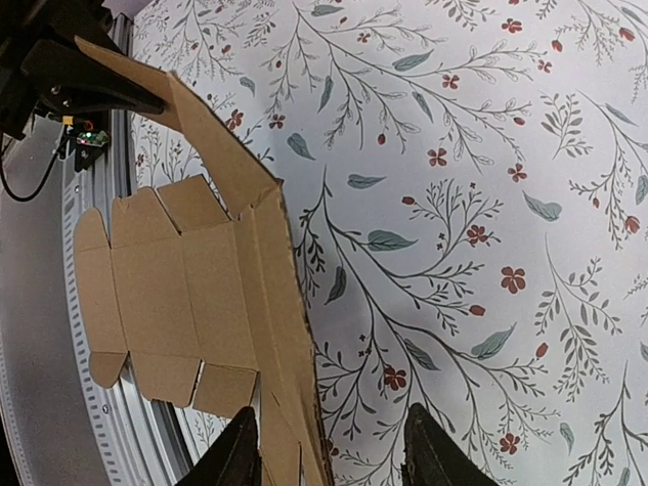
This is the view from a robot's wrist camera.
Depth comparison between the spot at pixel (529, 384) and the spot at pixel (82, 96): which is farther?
the spot at pixel (529, 384)

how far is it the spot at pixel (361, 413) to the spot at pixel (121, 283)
240 millimetres

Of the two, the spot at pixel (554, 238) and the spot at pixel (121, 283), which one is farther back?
the spot at pixel (121, 283)

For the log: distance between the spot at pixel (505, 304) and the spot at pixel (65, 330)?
471 millimetres

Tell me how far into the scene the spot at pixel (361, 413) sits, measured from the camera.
211 millimetres

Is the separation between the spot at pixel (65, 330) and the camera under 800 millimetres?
yep

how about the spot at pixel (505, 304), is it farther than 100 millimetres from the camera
yep

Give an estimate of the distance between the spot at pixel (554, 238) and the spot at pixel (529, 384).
91 millimetres

